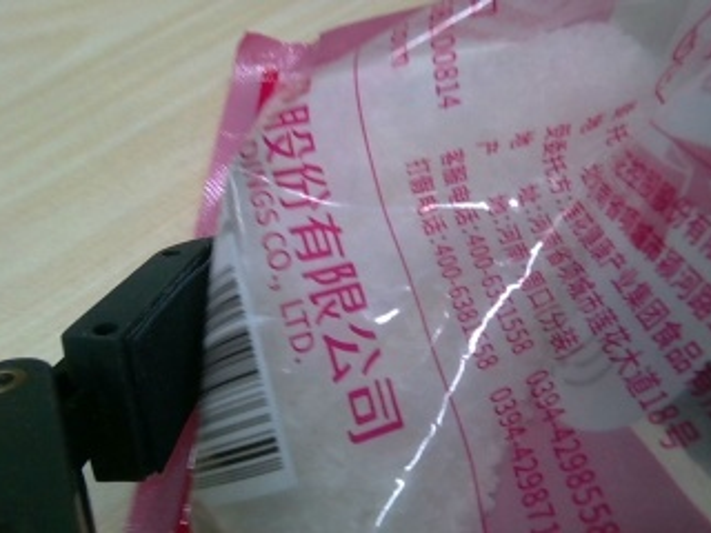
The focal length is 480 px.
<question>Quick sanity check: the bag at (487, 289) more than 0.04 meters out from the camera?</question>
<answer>yep</answer>
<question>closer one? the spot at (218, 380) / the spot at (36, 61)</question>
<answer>the spot at (218, 380)</answer>
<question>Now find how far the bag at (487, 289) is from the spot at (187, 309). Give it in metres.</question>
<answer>about 0.042 meters</answer>
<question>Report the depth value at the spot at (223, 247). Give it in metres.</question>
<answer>about 0.065 meters</answer>
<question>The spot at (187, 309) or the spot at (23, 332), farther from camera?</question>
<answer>the spot at (23, 332)</answer>
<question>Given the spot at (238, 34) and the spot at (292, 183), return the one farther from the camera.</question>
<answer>the spot at (238, 34)</answer>
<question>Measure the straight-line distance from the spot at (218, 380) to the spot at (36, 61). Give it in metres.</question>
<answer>about 0.144 meters</answer>
